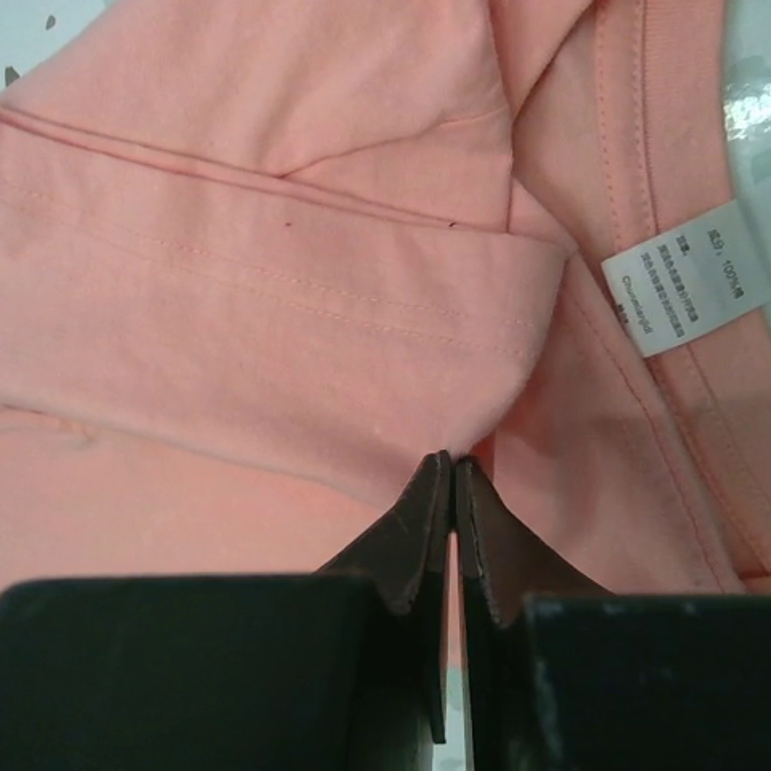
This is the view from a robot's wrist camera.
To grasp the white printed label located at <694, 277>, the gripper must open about 1.3 inches.
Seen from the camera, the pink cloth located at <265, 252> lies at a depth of 6.8 inches.
